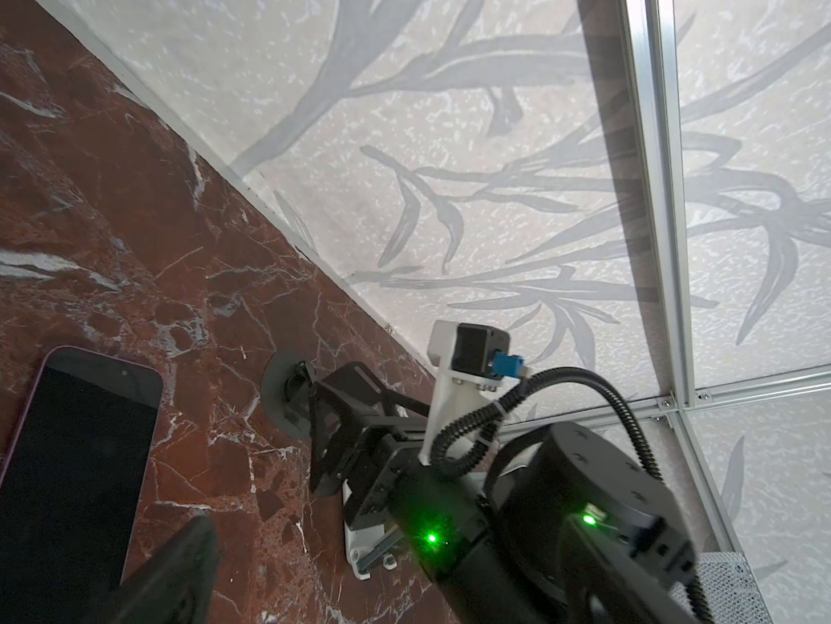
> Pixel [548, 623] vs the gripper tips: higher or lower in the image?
lower
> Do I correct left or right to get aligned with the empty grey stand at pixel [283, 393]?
left
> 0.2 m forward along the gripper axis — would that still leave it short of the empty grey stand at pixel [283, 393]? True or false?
true
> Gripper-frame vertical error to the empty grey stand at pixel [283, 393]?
0.149 m down
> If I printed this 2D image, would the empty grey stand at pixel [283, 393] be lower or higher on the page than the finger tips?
higher
